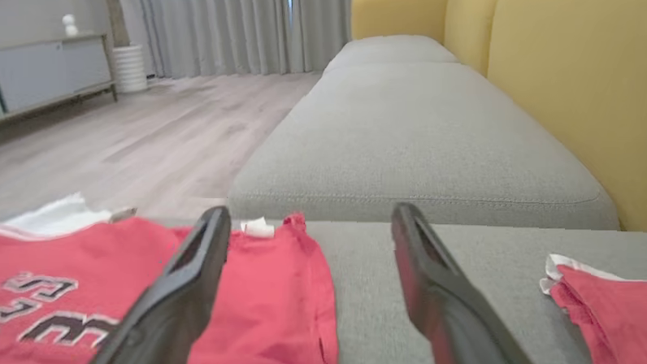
In camera coordinates, the point at (271, 41) has a depth of 3.6 m.
In camera coordinates, the point at (362, 160) has a depth of 0.6 m.
In camera coordinates, the point at (157, 108) has a depth of 2.7 m.
In camera coordinates, the point at (4, 175) has a depth of 1.6 m.
In camera coordinates, the point at (369, 3) has a depth of 2.6 m.
